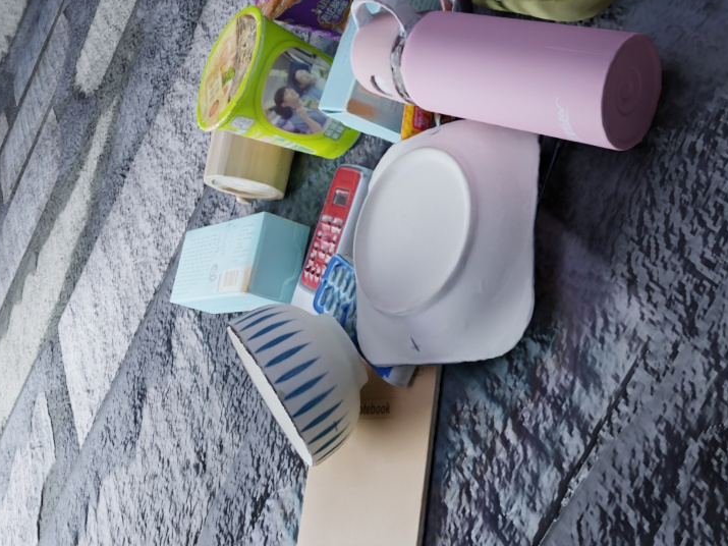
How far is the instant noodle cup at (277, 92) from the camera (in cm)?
80.6
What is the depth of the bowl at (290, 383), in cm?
65.7
